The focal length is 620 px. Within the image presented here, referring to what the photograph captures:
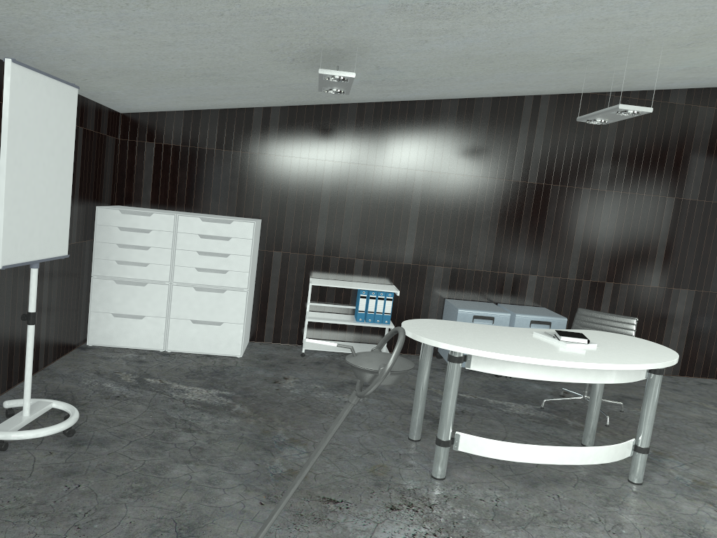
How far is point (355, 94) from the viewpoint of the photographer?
5255 mm

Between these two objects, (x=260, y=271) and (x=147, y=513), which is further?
(x=260, y=271)

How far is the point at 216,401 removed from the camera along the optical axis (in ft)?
13.7

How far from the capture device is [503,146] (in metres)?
5.82

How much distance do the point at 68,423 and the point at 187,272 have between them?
6.62ft

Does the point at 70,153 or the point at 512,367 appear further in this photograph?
the point at 70,153

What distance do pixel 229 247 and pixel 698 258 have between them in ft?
14.8

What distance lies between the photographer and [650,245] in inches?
237

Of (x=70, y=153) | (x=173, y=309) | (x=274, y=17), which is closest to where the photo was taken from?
(x=274, y=17)

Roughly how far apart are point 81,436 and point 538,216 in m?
4.33

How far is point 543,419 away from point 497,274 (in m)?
1.82

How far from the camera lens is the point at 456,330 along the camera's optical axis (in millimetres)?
3525

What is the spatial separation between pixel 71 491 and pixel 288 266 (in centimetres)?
324

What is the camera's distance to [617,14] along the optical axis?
3204 mm

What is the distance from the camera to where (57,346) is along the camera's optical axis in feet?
15.3

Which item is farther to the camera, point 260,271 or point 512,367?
point 260,271

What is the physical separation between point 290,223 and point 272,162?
59 centimetres

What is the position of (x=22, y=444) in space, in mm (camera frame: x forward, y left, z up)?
(3215, 1742, -908)

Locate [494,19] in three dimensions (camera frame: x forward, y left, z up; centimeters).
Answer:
(319, -70, 128)

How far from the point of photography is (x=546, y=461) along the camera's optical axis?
323cm

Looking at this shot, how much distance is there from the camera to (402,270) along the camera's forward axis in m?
5.89

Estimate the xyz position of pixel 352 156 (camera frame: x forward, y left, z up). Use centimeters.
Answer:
(573, 5, 104)

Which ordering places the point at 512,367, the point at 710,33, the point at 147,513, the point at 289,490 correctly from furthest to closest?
the point at 710,33, the point at 512,367, the point at 147,513, the point at 289,490
